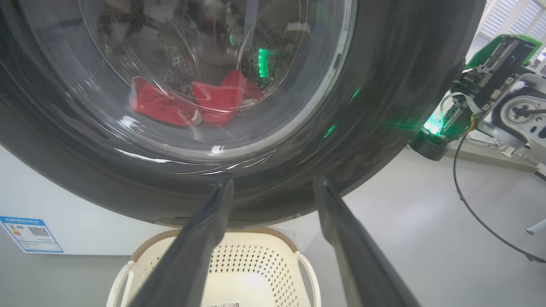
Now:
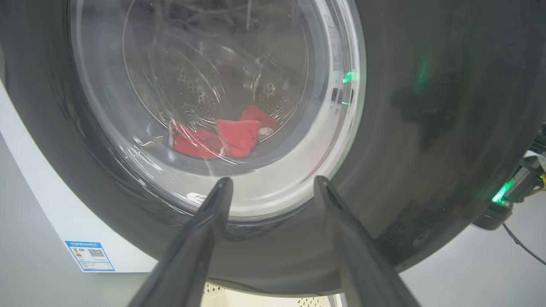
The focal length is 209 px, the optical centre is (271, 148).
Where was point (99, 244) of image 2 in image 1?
[41, 222]
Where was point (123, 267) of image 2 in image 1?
[72, 249]
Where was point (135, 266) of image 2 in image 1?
[88, 248]
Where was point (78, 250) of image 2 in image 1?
[16, 227]
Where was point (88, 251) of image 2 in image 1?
[29, 229]
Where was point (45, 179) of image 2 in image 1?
out of view
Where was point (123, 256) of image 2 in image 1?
[73, 236]
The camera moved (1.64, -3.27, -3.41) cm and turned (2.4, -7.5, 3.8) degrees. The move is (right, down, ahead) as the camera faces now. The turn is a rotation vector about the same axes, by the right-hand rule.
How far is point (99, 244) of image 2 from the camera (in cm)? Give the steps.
Match in image 1: (41, 222)
Lens distortion: too large to triangulate
Depth: about 39.4 cm
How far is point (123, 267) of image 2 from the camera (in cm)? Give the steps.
Match in image 1: (72, 249)
Lens distortion: too large to triangulate
Depth: about 44.6 cm
